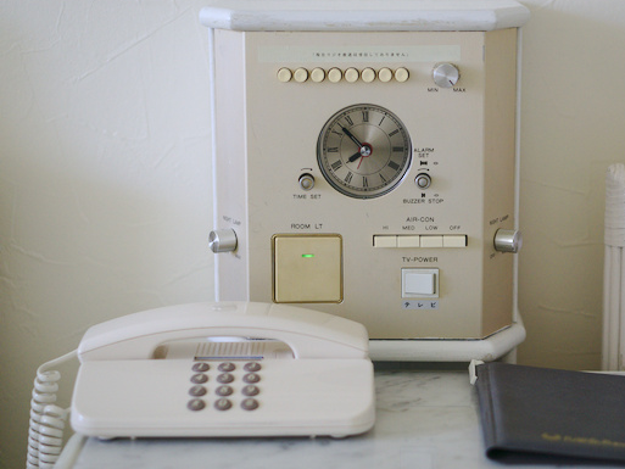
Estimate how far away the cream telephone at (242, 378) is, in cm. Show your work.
Opposite edges: (77, 371), (372, 369)
Actual size across the view ≈ 32.0 cm
Size in pixels = √((372 − 77)² + (371 − 369)²) = 295 px
Focal length ≈ 850 px
Depth = focal length × actual size ÷ size in pixels = 850 × 32.0 ÷ 295 = 92.2 cm
